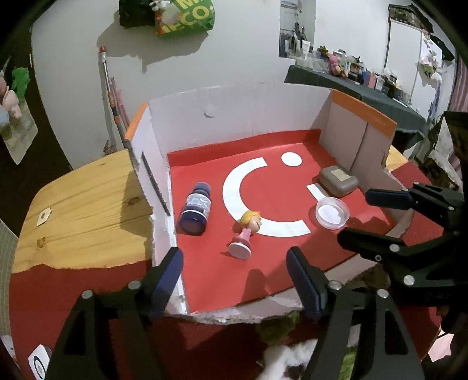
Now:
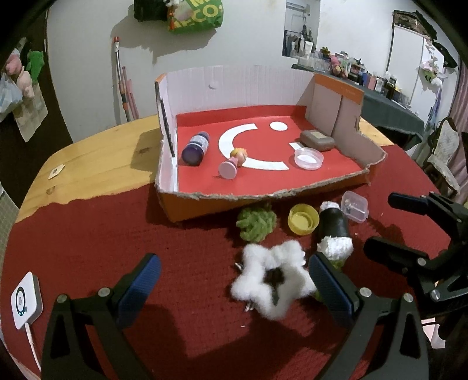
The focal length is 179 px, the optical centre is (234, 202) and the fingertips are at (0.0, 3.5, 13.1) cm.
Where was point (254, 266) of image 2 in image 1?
[276, 367]
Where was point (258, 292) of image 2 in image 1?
out of view
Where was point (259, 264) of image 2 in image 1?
[280, 363]
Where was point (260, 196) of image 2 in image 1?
[285, 308]
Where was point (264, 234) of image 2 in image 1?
[287, 333]
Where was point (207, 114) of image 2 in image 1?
[205, 149]
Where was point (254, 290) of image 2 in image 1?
out of view
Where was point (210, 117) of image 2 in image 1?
[209, 153]
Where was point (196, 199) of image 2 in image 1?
[209, 324]
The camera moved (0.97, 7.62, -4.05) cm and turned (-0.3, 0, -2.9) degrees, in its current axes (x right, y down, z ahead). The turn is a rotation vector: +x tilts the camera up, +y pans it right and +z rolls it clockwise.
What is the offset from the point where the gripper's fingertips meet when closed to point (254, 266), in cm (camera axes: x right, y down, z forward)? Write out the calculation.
Match in image 1: (276, 367)
Lens distortion: too large to triangulate
Depth by eye ≈ 13.0 cm
Right of the camera ≈ 1.5 cm
Down from the camera ≈ 4.9 cm
From the fingertips = (right, down, depth) − fingertips = (1.5, 4.9, 13.0) − (0.0, 3.5, 13.1) = (1.5, 1.4, -0.1) cm
Would the fingertips close on that exact spot? maybe
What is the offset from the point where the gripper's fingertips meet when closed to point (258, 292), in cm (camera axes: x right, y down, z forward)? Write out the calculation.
Match in image 1: out of view, so can't triangulate
Depth by eye ≈ 11.7 cm
Right of the camera ≈ 1.7 cm
Down from the camera ≈ 6.6 cm
From the fingertips = (right, down, depth) − fingertips = (1.7, 6.6, 11.7) − (0.0, 3.5, 13.1) = (1.7, 3.1, -1.4) cm
Would the fingertips close on that exact spot? no
